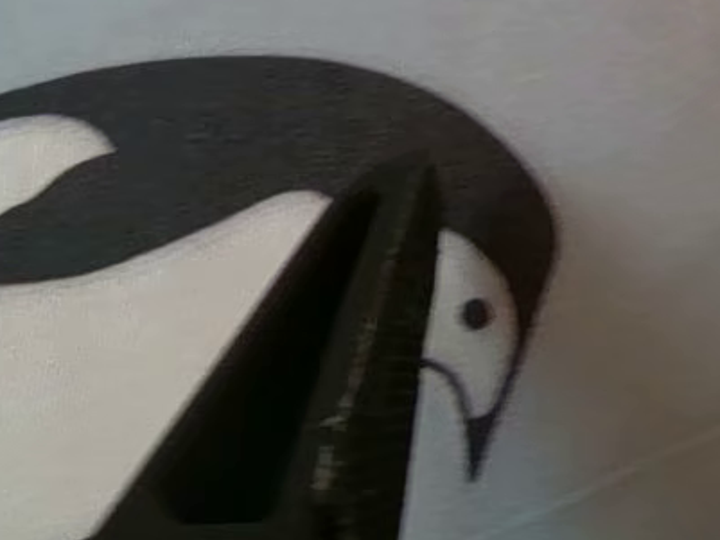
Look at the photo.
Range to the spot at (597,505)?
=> Approximately 11.6 centimeters.
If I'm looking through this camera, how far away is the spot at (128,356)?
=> Maybe 15.0 centimeters.
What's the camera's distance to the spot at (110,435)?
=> I'd estimate 15.0 centimeters.
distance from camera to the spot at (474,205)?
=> Close to 13.0 centimeters.
